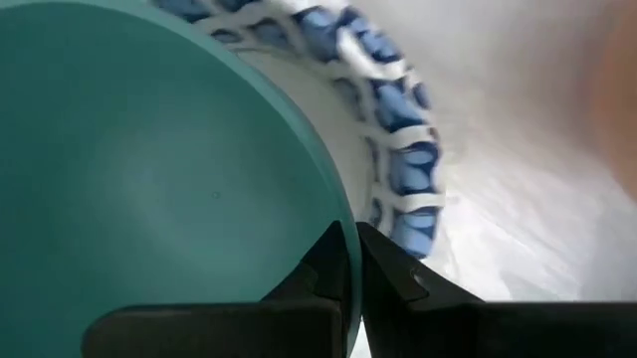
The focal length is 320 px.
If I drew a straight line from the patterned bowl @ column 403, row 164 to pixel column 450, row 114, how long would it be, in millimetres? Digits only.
79

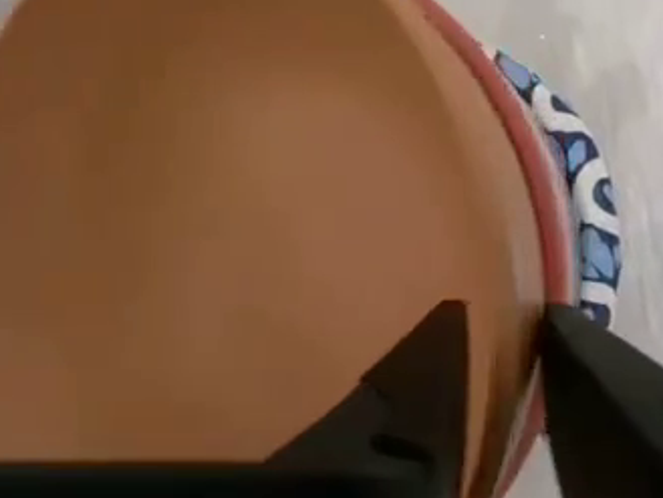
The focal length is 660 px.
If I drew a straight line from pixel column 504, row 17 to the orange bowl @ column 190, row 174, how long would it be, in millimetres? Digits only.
186

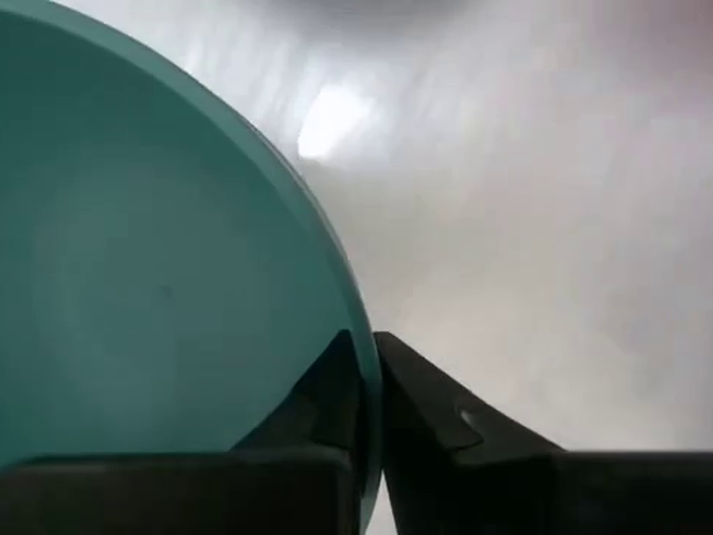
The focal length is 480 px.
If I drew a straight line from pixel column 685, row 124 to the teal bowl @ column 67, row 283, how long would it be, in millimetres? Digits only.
245

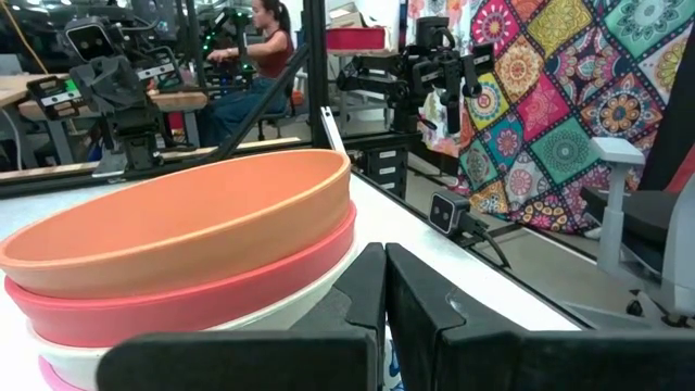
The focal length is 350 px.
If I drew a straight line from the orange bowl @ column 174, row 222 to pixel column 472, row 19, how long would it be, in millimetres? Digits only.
2582

